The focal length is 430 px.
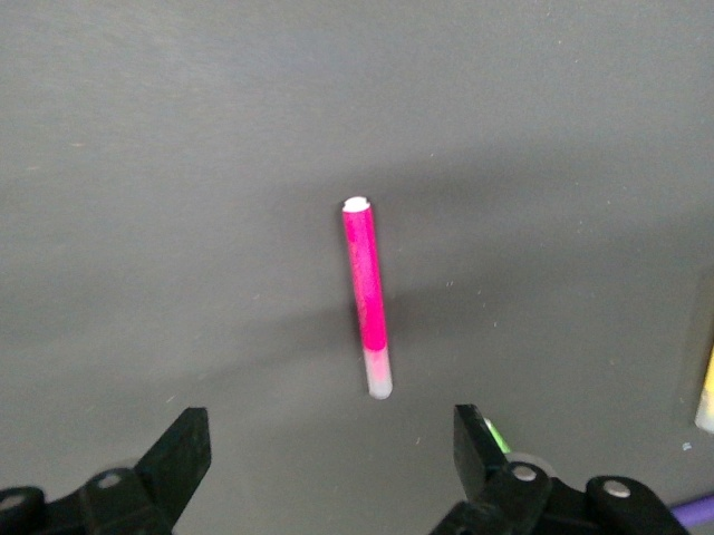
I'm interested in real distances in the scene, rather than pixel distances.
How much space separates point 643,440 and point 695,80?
0.268 m

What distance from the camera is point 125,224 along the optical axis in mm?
245

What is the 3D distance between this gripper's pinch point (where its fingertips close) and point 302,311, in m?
0.120

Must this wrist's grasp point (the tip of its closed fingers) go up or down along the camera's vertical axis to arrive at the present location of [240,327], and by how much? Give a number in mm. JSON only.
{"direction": "up", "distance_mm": 27}

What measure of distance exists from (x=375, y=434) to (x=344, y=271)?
0.128 m

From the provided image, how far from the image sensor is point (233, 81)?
0.227 metres

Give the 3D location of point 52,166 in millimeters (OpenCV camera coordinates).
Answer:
(-165, -57, 230)

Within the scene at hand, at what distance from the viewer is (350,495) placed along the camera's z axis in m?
0.331

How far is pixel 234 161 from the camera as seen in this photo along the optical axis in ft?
0.787

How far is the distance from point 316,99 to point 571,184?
16.3 centimetres

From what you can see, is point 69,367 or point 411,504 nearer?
point 69,367

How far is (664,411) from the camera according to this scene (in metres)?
0.338

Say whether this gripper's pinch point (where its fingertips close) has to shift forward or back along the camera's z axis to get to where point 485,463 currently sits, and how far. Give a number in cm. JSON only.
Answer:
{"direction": "back", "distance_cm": 4.8}

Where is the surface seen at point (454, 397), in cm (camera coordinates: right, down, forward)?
(6.8, 9.0, 31.1)

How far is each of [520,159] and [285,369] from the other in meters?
0.199

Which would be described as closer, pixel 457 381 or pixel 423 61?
pixel 423 61

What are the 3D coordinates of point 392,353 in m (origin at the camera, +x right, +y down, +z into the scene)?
(0.021, 0.055, 0.293)

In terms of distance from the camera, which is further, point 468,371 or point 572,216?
point 468,371

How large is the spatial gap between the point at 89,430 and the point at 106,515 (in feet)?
0.785

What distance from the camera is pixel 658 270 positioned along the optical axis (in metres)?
0.295

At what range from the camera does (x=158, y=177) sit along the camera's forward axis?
238mm

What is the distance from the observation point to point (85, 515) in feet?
0.311

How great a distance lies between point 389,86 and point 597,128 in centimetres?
12.8

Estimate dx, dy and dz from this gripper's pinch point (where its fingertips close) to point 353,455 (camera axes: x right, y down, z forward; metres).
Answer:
(0.005, 0.073, 0.154)

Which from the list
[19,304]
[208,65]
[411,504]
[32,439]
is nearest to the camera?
[208,65]

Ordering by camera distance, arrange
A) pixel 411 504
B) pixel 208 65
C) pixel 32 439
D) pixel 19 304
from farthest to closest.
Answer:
1. pixel 411 504
2. pixel 32 439
3. pixel 19 304
4. pixel 208 65

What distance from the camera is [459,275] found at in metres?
0.279
